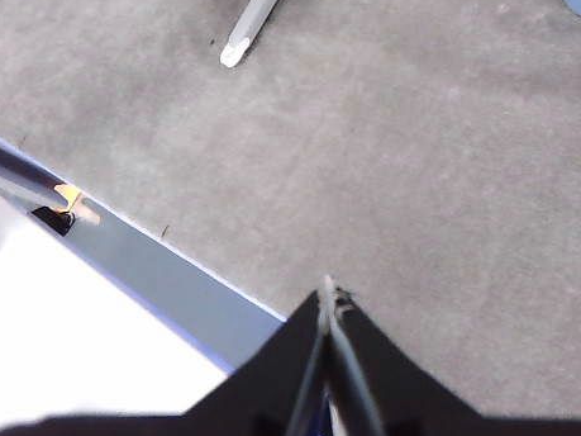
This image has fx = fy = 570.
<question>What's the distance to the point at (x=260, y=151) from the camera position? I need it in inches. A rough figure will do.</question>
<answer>Its depth is about 15 inches.</answer>
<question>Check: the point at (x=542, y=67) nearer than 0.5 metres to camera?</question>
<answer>Yes.</answer>
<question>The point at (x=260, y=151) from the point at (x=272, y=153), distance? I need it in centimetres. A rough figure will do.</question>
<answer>That's roughly 1 centimetre.</answer>
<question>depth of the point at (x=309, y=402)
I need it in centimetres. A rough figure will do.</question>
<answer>Roughly 10 centimetres.</answer>
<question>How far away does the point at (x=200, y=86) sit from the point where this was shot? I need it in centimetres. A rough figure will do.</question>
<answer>44 centimetres, roughly.</answer>
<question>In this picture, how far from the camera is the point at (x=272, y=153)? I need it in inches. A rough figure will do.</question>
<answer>15 inches, roughly.</answer>
